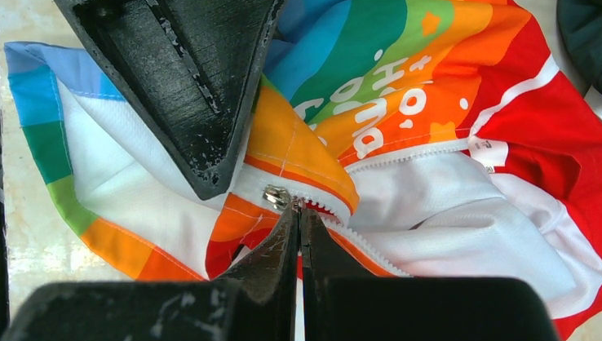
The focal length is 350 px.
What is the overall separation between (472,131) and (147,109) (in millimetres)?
241

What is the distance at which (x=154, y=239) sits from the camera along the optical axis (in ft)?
0.716

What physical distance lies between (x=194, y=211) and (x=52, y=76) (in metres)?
0.111

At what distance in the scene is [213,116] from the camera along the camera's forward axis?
0.128 meters

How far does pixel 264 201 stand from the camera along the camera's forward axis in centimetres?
16.2

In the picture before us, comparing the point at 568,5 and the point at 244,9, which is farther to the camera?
the point at 568,5

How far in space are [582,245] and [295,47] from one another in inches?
10.44

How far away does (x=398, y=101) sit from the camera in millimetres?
234

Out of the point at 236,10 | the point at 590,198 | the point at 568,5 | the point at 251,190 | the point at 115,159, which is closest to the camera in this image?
the point at 236,10

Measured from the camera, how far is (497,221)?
0.676 feet

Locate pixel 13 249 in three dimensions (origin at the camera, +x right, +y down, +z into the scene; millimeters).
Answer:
(-168, 46, 210)

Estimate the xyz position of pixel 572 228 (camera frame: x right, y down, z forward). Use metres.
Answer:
(0.213, 0.046, 0.268)

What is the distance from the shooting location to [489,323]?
3.1 centimetres

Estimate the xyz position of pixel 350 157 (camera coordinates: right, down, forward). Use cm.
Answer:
(3.3, -0.9, 23.7)

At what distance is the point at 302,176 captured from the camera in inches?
6.25

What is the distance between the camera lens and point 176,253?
220mm

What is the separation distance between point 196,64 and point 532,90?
268 millimetres

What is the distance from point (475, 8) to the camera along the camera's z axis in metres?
0.235

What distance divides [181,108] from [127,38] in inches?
1.08

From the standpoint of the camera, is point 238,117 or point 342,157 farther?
point 342,157

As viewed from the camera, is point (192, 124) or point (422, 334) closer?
point (422, 334)

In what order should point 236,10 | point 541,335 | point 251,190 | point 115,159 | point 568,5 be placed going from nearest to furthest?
point 541,335
point 236,10
point 251,190
point 115,159
point 568,5
